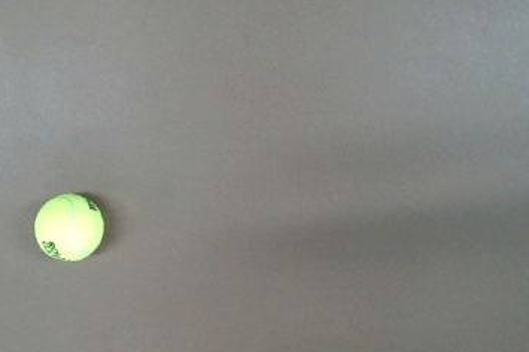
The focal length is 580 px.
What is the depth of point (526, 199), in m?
0.611
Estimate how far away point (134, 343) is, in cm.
63.2
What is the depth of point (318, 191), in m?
0.612
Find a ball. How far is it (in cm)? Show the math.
Position in the image: (69, 222)
Edge pixels: (35, 227), (103, 227)
Size in the image = 103 − 35 = 68 px
True size ≈ 6.8 cm
Distance from the camera = focal length × true size / size in the image = 580 × 6.8 / 68 = 58.0 cm
